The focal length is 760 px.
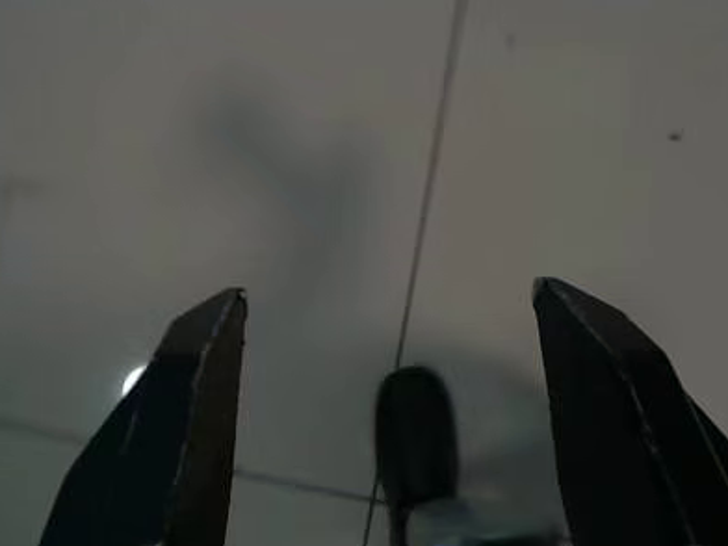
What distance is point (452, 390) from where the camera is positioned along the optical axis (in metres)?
0.671

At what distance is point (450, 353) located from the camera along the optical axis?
26.55 inches

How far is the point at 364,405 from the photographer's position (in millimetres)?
669

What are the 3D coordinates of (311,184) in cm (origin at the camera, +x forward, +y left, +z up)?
(69.1, 4.9, 8.0)

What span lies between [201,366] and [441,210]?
61.6cm

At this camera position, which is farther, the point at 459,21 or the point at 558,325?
the point at 459,21

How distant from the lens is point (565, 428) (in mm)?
105

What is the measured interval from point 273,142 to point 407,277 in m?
0.175

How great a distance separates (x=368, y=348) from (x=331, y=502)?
13.2cm

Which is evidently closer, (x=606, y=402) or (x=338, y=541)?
(x=606, y=402)

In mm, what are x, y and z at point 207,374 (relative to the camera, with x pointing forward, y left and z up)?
(88, 18, -12)

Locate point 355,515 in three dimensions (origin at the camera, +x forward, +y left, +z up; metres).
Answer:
(0.658, 0.008, -0.202)

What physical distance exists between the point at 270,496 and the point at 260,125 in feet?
1.082

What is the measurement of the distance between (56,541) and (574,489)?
0.201 ft

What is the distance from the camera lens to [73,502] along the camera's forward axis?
0.073m

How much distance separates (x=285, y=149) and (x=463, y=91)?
0.174 metres

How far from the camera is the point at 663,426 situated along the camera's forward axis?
0.081 metres

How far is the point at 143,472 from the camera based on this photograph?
7.5 cm

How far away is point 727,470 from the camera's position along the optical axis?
3.07 inches

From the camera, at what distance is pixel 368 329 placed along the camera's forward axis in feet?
2.219
